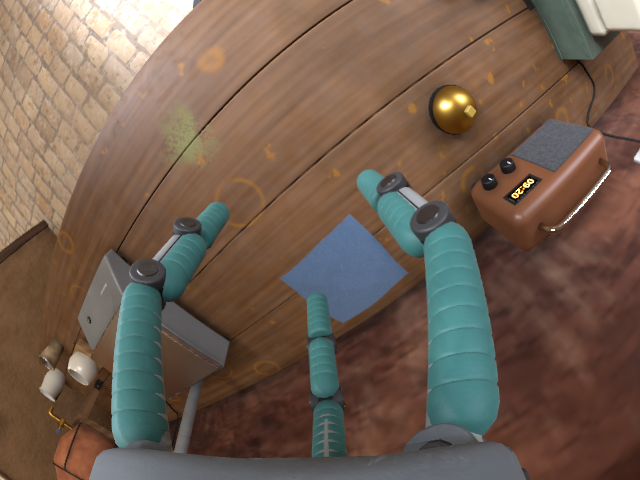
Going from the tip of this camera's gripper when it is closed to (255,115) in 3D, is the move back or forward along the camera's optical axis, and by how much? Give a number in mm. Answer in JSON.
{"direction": "forward", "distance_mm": 192}

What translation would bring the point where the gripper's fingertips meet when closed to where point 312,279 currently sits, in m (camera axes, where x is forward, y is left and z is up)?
(0.333, 0.002, -0.073)

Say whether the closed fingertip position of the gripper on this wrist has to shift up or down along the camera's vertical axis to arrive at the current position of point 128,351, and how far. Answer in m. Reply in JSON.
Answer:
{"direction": "down", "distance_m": 0.030}

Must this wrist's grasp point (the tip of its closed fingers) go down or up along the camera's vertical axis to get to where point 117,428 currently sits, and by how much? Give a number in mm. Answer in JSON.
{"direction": "down", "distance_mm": 43}

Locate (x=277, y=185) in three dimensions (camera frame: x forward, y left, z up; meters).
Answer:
(0.412, 0.067, 0.086)

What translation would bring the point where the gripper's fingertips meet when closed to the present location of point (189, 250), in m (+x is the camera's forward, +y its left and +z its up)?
(-0.059, 0.045, -0.003)

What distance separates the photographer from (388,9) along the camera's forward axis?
287 mm

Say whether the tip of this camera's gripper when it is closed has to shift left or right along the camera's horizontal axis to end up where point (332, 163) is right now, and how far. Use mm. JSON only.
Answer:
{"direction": "right", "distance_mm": 31}

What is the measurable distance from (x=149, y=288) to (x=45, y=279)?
201.4cm

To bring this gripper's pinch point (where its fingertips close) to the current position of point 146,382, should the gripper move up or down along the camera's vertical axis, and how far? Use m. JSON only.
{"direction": "down", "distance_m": 0.036}

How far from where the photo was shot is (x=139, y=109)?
33.0cm

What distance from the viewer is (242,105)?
350 millimetres

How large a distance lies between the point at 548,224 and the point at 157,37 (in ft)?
5.255

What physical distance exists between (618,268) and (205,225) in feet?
1.674

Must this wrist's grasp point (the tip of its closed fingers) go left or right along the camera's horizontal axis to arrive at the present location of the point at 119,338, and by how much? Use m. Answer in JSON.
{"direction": "left", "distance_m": 0.048}

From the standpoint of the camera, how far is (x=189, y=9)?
0.835 m

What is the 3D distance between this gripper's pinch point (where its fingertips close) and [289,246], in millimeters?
301

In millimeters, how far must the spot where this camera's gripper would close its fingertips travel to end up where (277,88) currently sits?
286

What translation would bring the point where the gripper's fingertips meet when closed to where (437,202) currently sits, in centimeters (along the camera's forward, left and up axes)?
(-8.4, -5.1, 1.4)

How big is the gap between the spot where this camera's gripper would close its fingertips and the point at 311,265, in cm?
32.1
